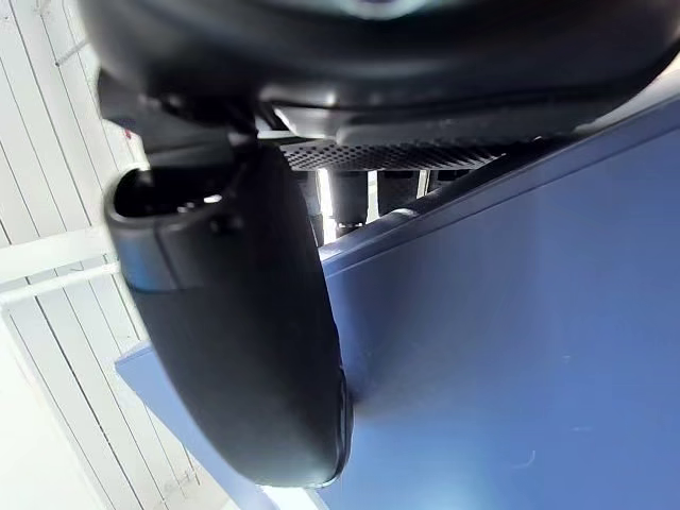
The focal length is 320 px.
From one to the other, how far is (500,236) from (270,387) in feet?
0.20

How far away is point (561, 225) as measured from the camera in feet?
0.24

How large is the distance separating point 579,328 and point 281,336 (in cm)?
7.8

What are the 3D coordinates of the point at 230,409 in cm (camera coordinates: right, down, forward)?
(-2.2, 2.9, 6.2)

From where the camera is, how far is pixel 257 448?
0.07m

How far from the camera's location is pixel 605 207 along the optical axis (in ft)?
0.23

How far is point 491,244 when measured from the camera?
0.08 m

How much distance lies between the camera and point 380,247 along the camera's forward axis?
0.08 m

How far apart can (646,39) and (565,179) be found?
29 mm

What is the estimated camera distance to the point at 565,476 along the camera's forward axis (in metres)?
0.11

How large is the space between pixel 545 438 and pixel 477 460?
0.96 inches

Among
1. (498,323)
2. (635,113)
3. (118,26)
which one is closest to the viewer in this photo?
(118,26)

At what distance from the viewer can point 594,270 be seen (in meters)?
0.08

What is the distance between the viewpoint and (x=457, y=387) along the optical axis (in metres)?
0.10

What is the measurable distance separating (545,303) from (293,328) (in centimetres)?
6.4

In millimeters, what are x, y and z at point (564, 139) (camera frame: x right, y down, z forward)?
(45, -24, 66)

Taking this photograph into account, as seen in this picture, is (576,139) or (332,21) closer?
(332,21)

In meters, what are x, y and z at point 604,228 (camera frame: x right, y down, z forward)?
(0.058, -0.007, 0.072)

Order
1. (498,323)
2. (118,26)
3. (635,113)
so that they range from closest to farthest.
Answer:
1. (118,26)
2. (635,113)
3. (498,323)

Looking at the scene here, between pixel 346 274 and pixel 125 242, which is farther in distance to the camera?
pixel 346 274

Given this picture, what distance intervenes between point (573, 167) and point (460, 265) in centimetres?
3.1

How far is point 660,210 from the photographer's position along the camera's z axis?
0.07m

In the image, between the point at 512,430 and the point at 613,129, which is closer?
the point at 613,129
